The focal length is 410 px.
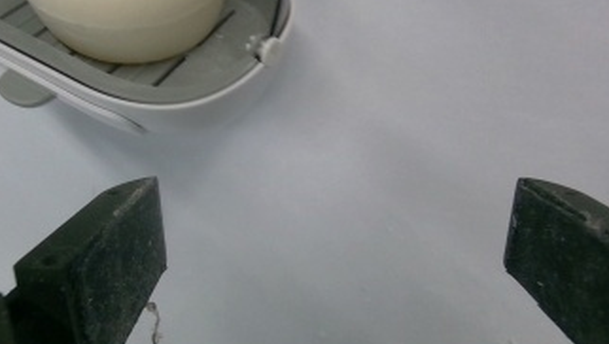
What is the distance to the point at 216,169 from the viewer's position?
0.183 meters

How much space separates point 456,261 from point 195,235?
0.111 metres

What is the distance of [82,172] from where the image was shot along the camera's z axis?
0.193 m

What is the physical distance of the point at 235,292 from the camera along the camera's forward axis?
17.6 cm

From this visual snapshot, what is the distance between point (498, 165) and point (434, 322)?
2.68 inches

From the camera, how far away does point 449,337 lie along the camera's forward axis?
16.2cm

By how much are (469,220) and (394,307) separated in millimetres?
46

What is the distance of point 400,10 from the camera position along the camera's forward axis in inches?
7.07

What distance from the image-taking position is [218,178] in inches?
7.19

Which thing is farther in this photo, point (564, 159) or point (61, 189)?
point (61, 189)

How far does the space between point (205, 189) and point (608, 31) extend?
0.589 ft

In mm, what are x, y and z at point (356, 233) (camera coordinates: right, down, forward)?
(22, 26, 171)

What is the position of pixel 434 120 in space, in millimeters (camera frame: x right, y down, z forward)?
(54, -22, 172)

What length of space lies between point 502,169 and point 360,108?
2.46 inches

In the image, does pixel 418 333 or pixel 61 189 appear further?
pixel 61 189

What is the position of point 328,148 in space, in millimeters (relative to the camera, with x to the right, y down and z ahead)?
(10, -10, 177)

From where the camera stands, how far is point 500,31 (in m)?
0.172

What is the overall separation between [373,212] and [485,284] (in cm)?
5.2

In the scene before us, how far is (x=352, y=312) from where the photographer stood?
168mm

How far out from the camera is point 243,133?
183 mm
